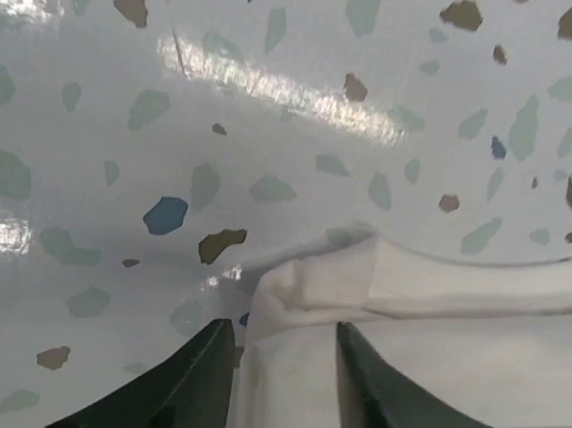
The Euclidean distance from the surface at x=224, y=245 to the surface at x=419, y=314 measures 9.6 centimeters.
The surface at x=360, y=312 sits 19.9 centimeters from the camera.
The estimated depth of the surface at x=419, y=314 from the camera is 21.4 centimeters.
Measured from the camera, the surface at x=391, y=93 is 18.6 centimeters away.
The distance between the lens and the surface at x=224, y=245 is 18.0 centimeters.
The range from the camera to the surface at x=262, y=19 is 16.5 centimeters.
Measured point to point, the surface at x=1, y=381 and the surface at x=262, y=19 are 15.2 centimeters apart.
